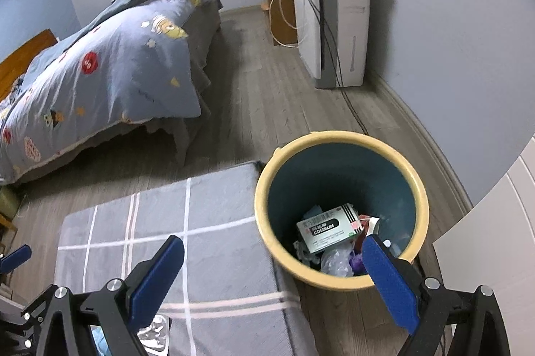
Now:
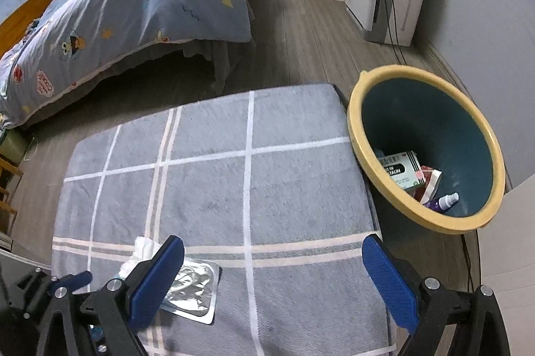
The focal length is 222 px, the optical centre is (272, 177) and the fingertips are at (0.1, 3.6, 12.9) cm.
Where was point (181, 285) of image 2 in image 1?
[144, 330]
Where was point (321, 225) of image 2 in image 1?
[235, 288]
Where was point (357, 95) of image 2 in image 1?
[263, 179]
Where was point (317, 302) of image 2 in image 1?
[236, 344]
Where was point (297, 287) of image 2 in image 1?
[221, 333]
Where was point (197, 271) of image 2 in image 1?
[154, 320]
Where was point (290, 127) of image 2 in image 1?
[215, 211]
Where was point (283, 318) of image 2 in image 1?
[213, 354]
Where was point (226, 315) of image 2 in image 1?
[175, 351]
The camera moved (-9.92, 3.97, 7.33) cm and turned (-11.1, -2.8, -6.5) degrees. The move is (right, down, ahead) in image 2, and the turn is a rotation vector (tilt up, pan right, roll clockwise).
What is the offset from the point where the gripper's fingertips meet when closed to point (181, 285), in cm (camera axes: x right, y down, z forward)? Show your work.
In image 1: (144, 330)
Lens distortion: too large to triangulate
Depth ~ 19.9 cm
Right of the camera ~ -9.6 cm
Down from the camera ~ 11.4 cm
Offset = (right, down, depth) - fingertips = (-9.6, 11.4, 19.9) - (0.1, 3.6, 12.9) = (-9.7, 7.8, 7.0) cm
Between the fingers? no
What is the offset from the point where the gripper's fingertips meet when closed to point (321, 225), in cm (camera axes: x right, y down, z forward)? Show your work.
In image 1: (235, 288)
Lens distortion: too large to triangulate
Depth ~ 22.1 cm
Right of the camera ~ 5.0 cm
Down from the camera ~ 5.0 cm
Offset = (right, down, depth) - fingertips = (5.0, 5.0, 22.1) - (0.1, 3.6, 12.9) = (4.9, 1.4, 9.2) cm
Between the fingers? no
